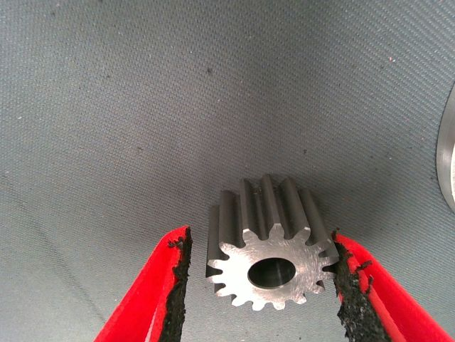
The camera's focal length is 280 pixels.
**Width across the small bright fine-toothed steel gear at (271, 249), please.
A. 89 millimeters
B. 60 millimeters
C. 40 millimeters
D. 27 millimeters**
C

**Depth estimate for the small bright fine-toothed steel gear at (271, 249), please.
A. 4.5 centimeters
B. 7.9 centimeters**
B

